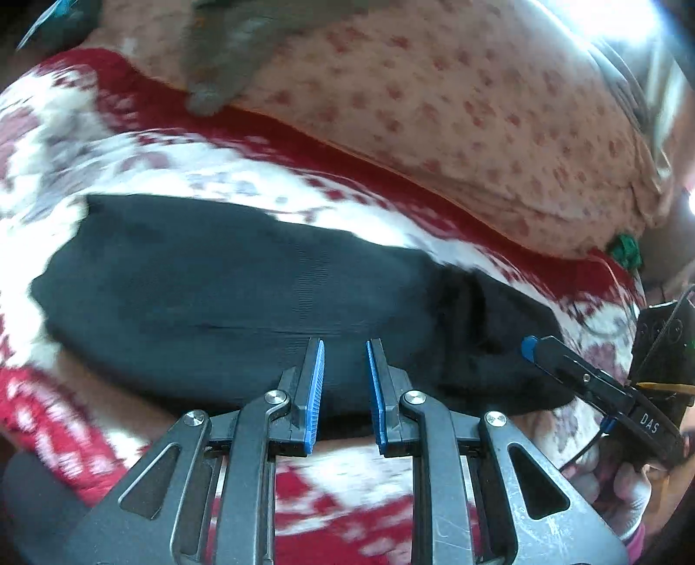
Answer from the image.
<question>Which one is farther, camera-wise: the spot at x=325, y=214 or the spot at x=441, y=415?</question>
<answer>The spot at x=325, y=214 is further away.</answer>
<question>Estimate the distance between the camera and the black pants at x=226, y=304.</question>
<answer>Around 145 mm.</answer>
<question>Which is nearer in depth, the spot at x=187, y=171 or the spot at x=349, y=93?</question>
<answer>The spot at x=187, y=171 sits closer.</answer>
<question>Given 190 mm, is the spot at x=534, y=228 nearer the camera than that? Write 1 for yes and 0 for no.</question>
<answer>0</answer>
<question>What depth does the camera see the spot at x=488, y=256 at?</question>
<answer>Somewhere near 351 mm.</answer>
